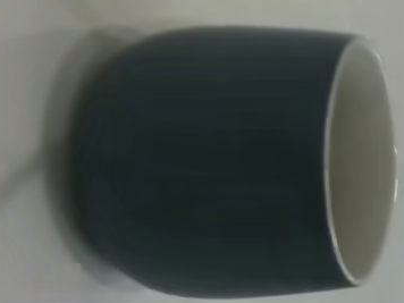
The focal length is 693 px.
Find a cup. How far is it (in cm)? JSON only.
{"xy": [219, 160], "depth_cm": 19.4}
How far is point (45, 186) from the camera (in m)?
0.22
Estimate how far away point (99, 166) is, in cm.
21.6
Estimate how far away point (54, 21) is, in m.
0.22
